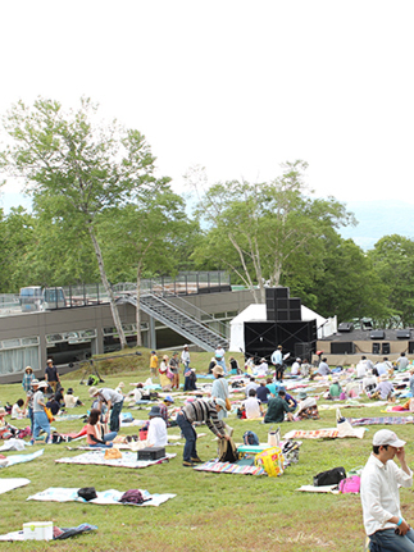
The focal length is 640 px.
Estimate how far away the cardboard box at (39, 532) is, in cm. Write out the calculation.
Edge pixels: (22, 530), (53, 530)
Real size: about 34.2 cm
Size in the image = 53 - 22 = 31 px
Depth = focal length * real size / size in the image = 640 * 34.2 / 31 = 706.1 cm
